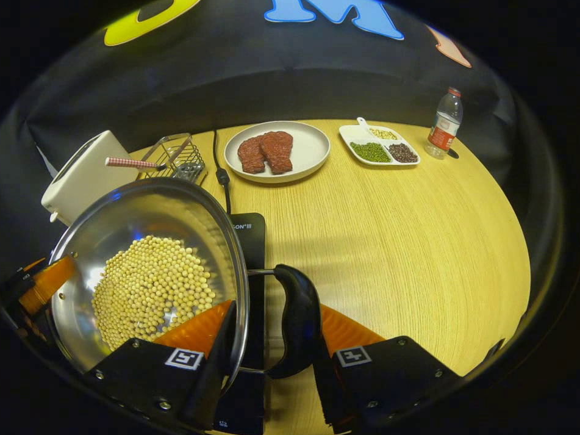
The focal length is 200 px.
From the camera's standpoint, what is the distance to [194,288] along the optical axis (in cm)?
16.3

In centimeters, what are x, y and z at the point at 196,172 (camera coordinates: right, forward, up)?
(-16.8, 31.9, 9.6)

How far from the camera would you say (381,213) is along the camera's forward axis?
28.1 centimetres

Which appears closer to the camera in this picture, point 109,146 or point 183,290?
point 183,290

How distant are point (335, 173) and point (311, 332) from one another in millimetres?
304

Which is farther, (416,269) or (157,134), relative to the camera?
(157,134)

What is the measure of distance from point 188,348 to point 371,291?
212 millimetres

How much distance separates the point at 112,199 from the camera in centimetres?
16.3

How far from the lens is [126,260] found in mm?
177

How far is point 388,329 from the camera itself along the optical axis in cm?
17.6

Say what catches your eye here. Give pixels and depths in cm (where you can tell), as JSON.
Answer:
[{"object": "black cord", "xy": [221, 175]}, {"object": "plate", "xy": [313, 147], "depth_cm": 37.7}, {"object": "bottle", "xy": [444, 124]}, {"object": "counter", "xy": [391, 242], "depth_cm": 25.1}]

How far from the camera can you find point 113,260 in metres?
0.173

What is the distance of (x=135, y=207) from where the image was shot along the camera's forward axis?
0.178 m

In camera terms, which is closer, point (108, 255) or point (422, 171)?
point (108, 255)

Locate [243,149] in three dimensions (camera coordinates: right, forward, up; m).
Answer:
(-0.088, 0.358, 0.153)

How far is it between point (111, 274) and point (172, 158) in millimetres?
206

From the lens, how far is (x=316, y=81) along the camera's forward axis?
363mm

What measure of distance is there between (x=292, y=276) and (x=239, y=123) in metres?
0.496
